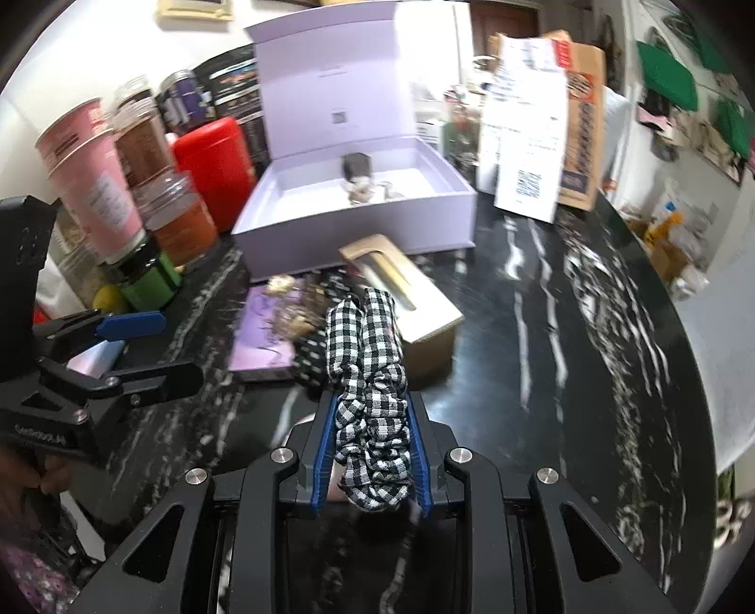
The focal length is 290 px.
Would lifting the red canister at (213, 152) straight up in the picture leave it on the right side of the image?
no

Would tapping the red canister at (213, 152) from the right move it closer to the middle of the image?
no

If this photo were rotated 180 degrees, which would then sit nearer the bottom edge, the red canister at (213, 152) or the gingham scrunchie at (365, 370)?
the red canister

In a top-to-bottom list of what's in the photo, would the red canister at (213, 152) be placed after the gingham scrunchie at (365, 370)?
no

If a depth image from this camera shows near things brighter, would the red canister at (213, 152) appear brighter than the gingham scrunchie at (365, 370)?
no

